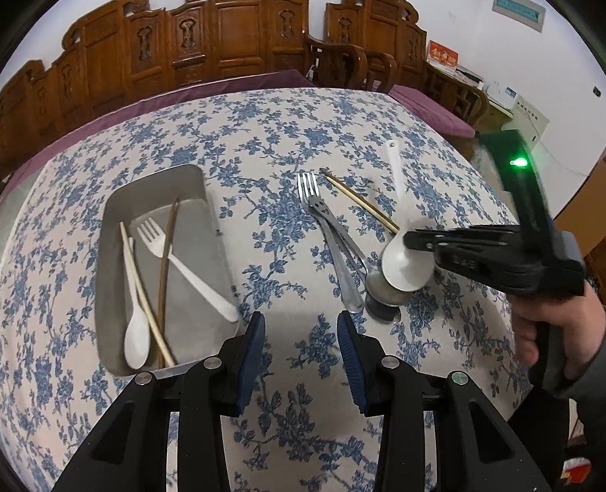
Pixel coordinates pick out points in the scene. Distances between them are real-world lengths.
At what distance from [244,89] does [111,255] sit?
35.43 inches

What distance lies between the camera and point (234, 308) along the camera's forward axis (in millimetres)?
202

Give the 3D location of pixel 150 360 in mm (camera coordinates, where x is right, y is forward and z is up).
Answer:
(-135, 160, -100)

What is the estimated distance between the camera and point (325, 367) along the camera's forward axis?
0.601 feet

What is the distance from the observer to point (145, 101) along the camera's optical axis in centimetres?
76.0

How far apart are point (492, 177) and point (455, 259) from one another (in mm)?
1763

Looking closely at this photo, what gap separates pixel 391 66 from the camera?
609 mm

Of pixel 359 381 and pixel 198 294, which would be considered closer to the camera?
pixel 359 381

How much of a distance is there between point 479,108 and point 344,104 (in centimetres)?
99.3

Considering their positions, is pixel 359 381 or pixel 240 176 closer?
pixel 359 381

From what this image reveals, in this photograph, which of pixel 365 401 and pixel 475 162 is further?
pixel 475 162

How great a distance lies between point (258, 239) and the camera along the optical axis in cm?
25.1

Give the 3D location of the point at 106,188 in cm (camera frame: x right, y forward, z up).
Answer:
(-32.0, 28.3, 10.0)

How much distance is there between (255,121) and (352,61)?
1.743 ft

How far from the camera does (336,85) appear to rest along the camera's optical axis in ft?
2.537

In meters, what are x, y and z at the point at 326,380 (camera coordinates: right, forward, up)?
(0.020, 0.177, -0.113)

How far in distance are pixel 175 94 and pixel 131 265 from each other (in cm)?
99.3

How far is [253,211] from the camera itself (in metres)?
0.274

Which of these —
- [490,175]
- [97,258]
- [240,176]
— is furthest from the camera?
[490,175]

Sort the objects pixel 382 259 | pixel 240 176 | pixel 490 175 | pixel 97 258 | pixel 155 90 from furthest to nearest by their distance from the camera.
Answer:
pixel 490 175 → pixel 155 90 → pixel 240 176 → pixel 382 259 → pixel 97 258

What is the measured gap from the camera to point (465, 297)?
23.5 cm

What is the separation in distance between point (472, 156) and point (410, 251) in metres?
1.306

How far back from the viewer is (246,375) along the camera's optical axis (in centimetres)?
7.7
